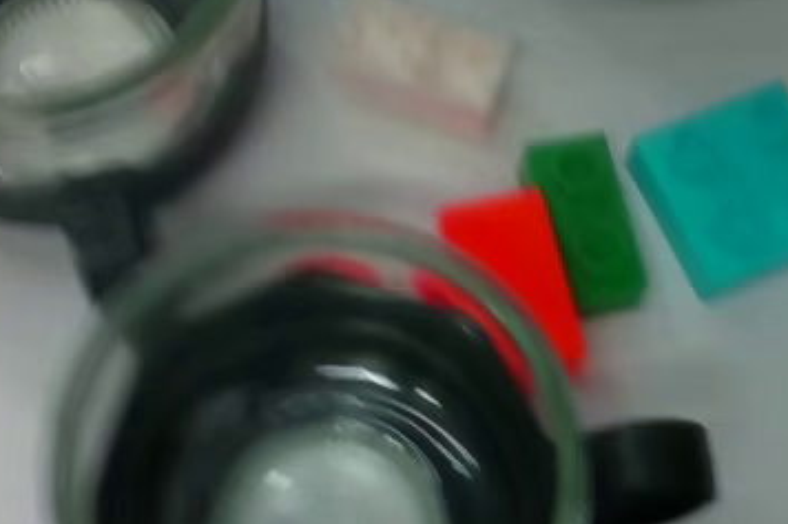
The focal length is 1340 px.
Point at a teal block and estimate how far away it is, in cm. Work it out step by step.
Position in the image: (740, 182)
Opposite edges: (705, 112), (782, 266)
Span in pixels = sqrt((782 - 705)**2 + (266 - 112)**2) = 172 px
Physical span ~ 3.3 cm
Distance = focal length * physical span / span in pixels = 1340 * 3.3 / 172 = 25.7 cm
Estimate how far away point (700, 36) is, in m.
0.27
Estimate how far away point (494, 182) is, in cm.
25.4
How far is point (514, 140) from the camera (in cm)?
25.6
